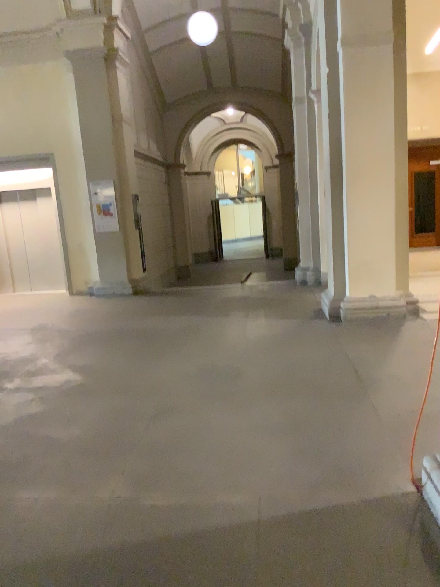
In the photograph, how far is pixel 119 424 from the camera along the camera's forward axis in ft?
11.3

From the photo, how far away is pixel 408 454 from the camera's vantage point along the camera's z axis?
2.52 meters

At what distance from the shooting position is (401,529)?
2154 mm

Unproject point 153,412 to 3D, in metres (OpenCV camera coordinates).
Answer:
(-0.49, 0.93, 3.62)

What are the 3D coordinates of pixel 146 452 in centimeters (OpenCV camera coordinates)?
(-45, 103, 303)

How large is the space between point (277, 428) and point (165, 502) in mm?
986

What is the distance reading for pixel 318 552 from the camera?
2.06 m

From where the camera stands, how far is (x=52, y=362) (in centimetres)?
497

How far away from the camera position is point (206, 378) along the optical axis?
4.28 meters

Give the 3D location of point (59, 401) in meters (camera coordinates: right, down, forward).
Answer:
(-1.30, 0.93, 3.96)

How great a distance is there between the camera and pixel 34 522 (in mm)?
2410

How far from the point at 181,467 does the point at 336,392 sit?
1.47 metres

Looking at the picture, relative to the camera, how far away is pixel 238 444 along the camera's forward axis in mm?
3033

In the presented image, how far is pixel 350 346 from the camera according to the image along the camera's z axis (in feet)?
15.8

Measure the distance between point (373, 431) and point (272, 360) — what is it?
5.38ft

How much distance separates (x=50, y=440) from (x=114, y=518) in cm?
109

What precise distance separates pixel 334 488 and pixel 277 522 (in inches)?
15.9
